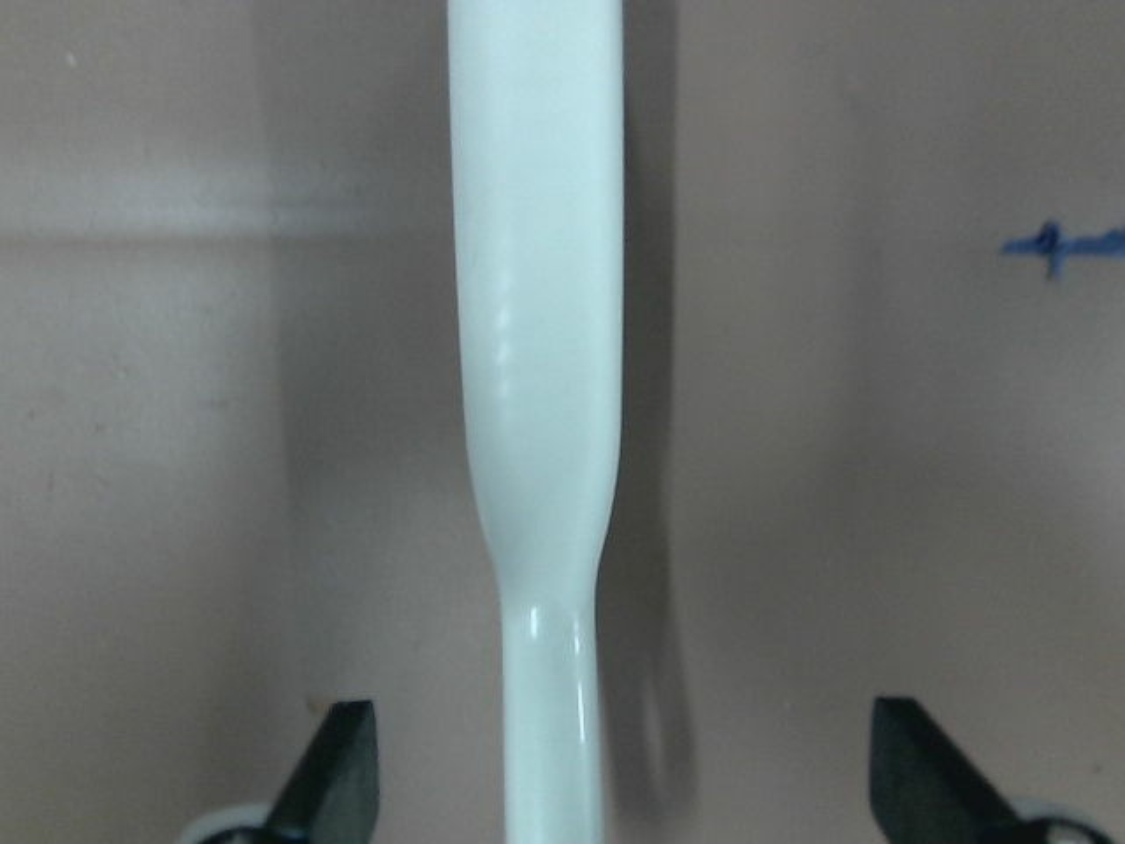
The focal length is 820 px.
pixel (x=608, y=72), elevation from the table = 55 mm.
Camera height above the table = 247 mm.
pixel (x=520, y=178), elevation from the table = 56 mm.
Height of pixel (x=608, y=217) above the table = 55 mm.
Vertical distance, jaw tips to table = 99 mm.
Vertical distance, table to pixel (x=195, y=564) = 0 mm.
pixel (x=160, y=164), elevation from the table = 0 mm.
